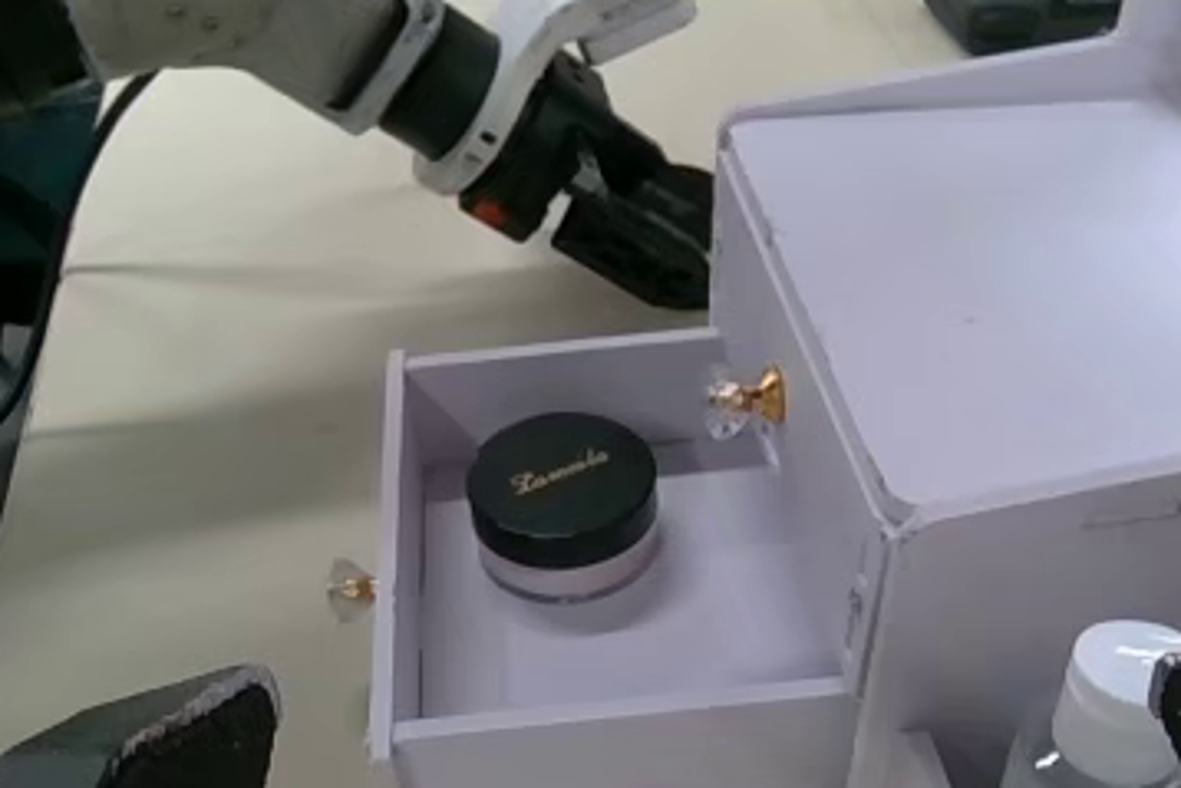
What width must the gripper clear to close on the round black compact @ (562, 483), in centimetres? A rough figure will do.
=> Around 5 centimetres, I'd say.
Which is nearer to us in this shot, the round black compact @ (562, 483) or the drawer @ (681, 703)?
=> The drawer is in front.
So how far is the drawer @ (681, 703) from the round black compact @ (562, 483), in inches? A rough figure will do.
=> Around 4 inches.
